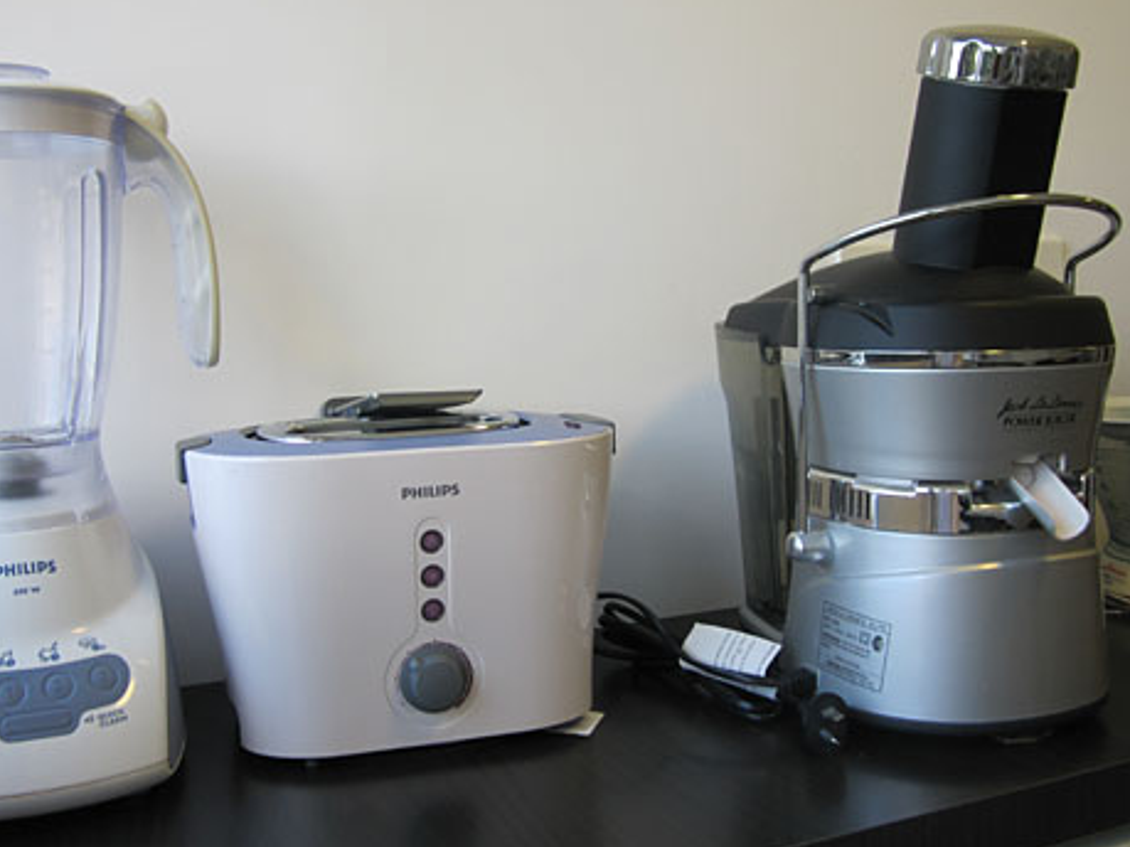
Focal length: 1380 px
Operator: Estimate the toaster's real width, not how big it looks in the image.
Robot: Around 22 centimetres.
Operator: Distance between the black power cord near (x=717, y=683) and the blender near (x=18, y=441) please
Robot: Around 43 centimetres.
